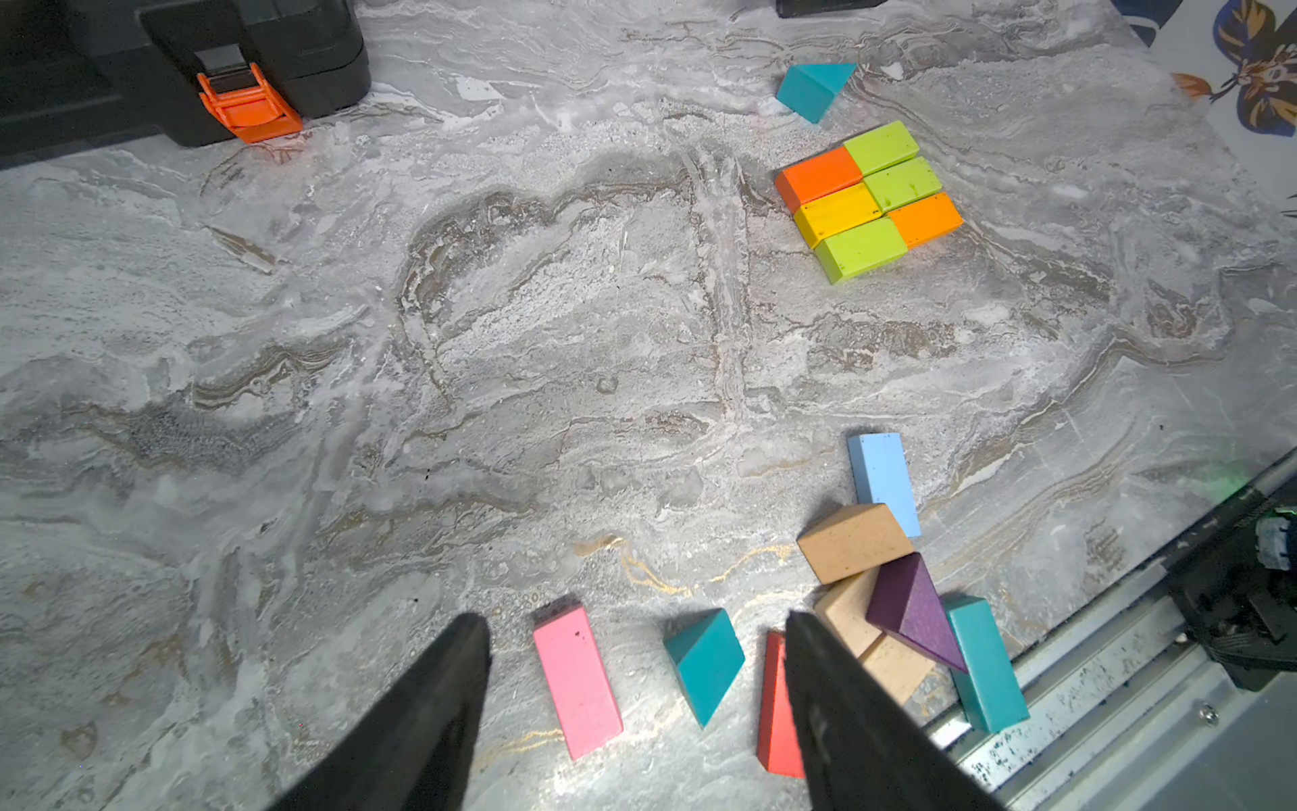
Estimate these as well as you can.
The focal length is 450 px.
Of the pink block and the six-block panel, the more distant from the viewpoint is the six-block panel.
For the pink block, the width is 3.0 cm.
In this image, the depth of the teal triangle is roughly 35.2 cm.
